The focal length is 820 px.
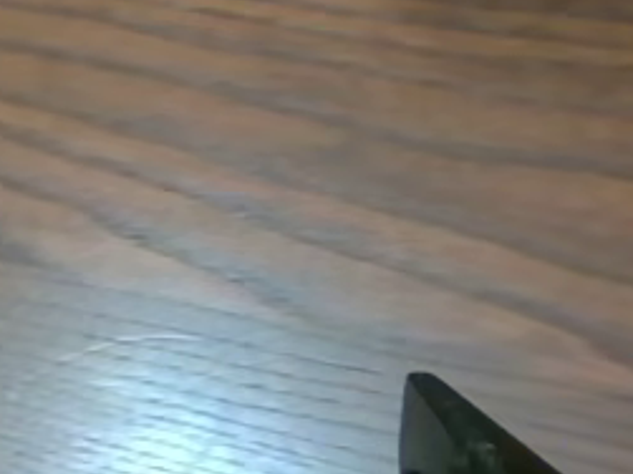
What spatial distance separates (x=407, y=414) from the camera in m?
0.096

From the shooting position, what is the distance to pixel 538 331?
0.226 meters

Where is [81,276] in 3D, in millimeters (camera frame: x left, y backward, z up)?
(68, -232, -12)

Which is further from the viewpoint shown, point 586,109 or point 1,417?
point 1,417

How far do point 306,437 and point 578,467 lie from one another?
0.226ft

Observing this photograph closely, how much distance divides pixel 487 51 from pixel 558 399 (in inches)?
3.56

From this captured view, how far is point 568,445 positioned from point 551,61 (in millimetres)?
98

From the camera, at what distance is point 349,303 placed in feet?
0.748

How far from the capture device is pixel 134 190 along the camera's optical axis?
227 mm

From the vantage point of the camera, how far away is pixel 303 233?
0.225 meters

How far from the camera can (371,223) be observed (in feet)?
0.734

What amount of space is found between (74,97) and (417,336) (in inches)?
4.50

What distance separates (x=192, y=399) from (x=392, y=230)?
7.4 centimetres

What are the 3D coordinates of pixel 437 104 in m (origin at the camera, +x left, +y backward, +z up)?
(-0.030, -0.217, 0.034)

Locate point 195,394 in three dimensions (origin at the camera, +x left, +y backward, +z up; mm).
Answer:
(35, -236, -45)

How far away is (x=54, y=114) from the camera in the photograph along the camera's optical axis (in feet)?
0.736

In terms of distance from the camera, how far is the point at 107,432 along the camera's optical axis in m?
0.240

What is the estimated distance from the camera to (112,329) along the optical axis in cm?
23.4

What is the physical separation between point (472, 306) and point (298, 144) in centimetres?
6.1
